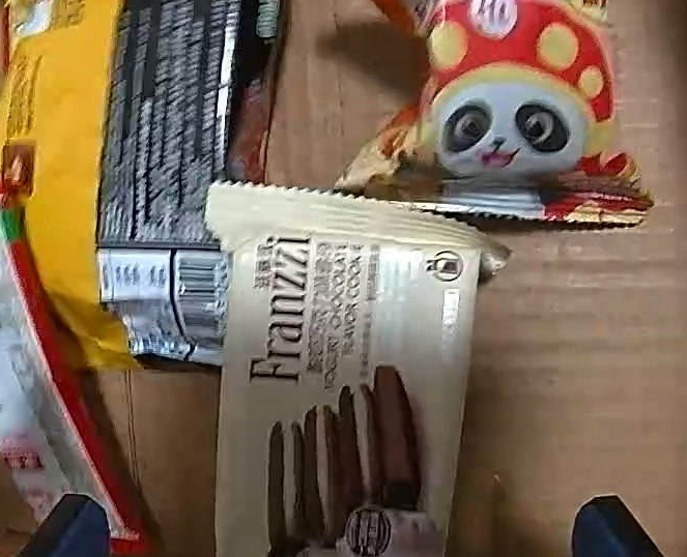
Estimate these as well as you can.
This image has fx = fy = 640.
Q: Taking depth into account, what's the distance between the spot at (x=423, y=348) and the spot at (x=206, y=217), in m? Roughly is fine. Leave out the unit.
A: 0.06
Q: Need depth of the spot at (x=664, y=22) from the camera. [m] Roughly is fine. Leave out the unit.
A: 0.15
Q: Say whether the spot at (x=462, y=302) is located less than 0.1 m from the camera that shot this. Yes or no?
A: no
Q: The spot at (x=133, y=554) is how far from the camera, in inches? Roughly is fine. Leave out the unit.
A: 7
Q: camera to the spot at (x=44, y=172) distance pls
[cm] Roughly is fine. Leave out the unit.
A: 16
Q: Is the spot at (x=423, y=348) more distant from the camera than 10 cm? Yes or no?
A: yes
